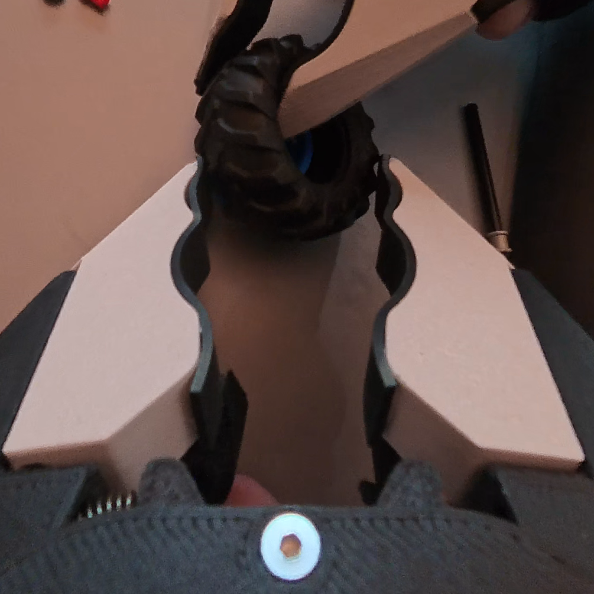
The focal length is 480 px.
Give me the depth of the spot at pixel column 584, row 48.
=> 7.0 in
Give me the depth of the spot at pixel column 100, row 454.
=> 2.6 in
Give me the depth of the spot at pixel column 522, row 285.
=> 3.5 in
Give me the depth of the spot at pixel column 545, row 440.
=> 2.7 in
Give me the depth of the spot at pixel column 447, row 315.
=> 3.3 in
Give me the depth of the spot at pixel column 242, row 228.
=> 6.0 in
